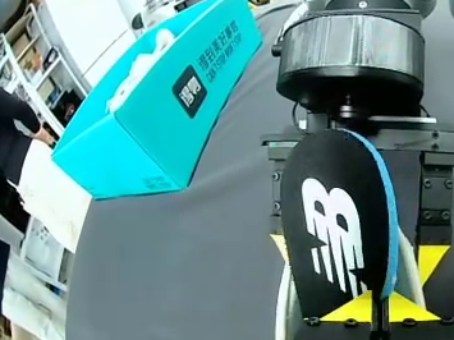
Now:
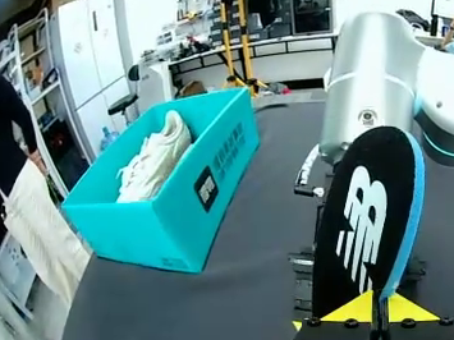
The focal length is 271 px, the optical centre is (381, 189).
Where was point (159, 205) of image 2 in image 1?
[125, 114]
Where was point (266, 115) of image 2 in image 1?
[271, 17]
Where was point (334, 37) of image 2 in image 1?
out of view
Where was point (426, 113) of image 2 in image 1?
out of view
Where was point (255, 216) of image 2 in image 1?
[249, 114]
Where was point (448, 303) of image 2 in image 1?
out of view
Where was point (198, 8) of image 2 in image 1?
out of view
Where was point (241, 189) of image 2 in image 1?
[237, 90]
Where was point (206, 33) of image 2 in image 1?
out of view
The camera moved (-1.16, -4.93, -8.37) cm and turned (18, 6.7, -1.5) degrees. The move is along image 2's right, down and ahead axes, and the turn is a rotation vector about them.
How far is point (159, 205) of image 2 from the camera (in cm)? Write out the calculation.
In image 1: (125, 114)
Lens distortion: too large to triangulate
Estimated depth: about 23.8 cm
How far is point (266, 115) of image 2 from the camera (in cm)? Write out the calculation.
In image 1: (271, 17)
Lens distortion: too large to triangulate
Estimated depth: about 69.8 cm
